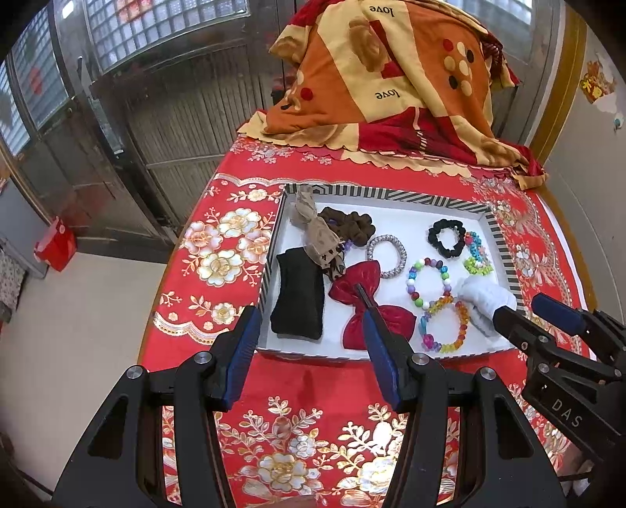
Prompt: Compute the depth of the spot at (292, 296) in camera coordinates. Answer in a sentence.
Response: The camera depth at the spot at (292, 296) is 9.6 inches.

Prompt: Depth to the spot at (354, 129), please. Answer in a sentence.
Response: The range from the camera to the spot at (354, 129) is 16.7 inches.

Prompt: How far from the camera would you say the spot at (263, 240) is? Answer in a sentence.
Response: The camera depth at the spot at (263, 240) is 12.9 inches.

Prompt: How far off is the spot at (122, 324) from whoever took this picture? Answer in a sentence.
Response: As far as I can tell, the spot at (122, 324) is 42.6 inches from the camera.

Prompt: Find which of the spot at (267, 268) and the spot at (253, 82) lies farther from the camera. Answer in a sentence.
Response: As for the spot at (267, 268) and the spot at (253, 82), the farther away is the spot at (253, 82).

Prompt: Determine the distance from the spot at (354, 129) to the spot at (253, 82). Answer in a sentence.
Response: The distance from the spot at (354, 129) to the spot at (253, 82) is 16.1 inches.

